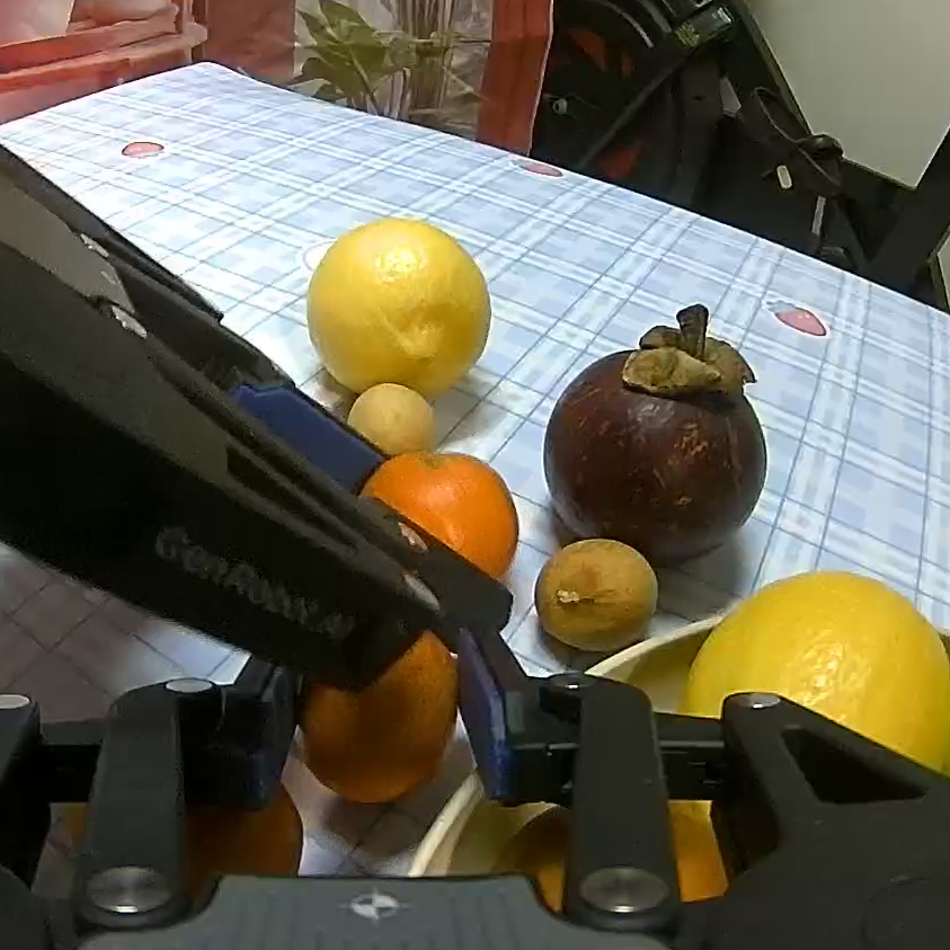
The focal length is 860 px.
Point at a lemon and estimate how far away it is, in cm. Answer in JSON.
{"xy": [396, 299], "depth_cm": 21.9}
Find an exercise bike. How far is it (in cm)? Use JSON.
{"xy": [665, 90], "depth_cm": 97.2}
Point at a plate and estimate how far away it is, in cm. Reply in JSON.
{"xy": [471, 828], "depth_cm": 12.0}
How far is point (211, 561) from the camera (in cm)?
9.0
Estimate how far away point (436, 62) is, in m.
0.976
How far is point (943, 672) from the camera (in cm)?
11.9
